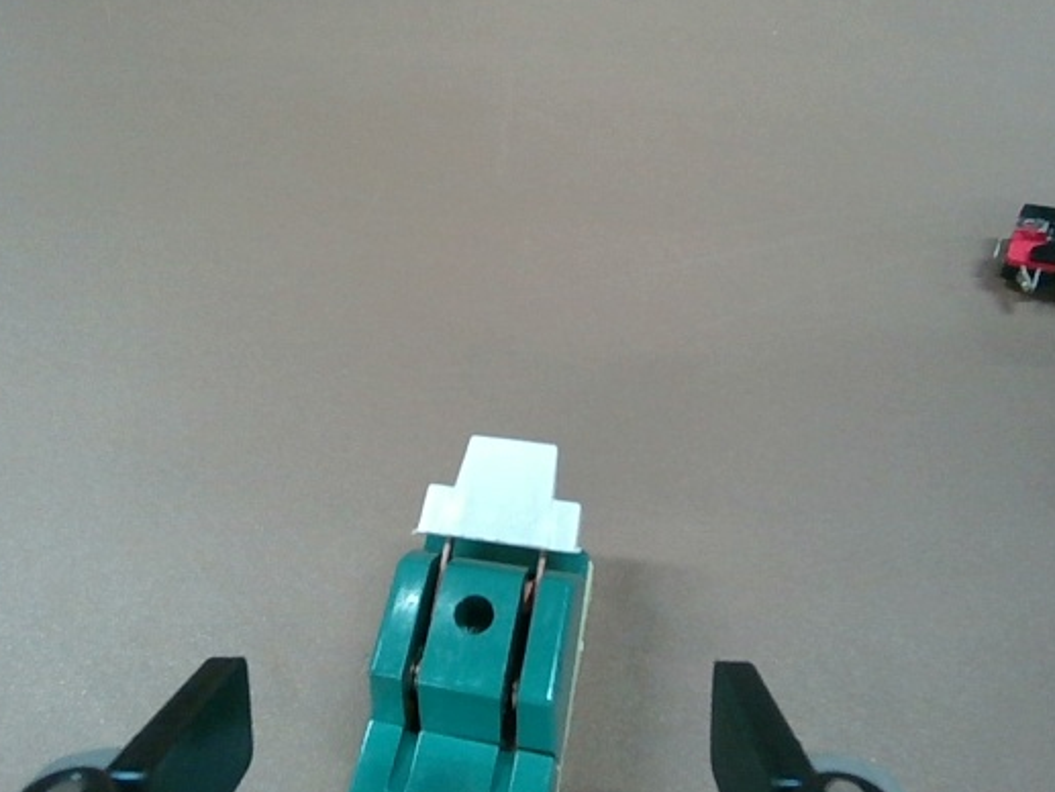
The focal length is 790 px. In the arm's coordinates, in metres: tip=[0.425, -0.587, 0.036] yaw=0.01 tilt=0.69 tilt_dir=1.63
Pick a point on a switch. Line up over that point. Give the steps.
Switch: at (474, 695)
Where the gripper would land: (481, 705)
Gap right in the image ~ -0.001 m
Gap up in the image ~ 0.002 m
Image right, in the arm's axes = (cos(yaw), sin(yaw)) = (cos(0.01), sin(0.01)) = (1.000, 0.010)
Image up, in the arm's axes = (-sin(yaw), cos(yaw)) = (-0.010, 1.000)
Move = gap right * image right + gap up * image up = -0.001 * (1.000, 0.010) + 0.002 * (-0.010, 1.000) = (-0.001, 0.002) m
Target = tip + move = (0.425, -0.587) + (-0.001, 0.002) = (0.424, -0.585) m
Length of the move = sqrt((-0.001)**2 + 0.002**2) = 0.002 m
Already lined up (within 0.02 m)? 0.002 < 0.02, so yes
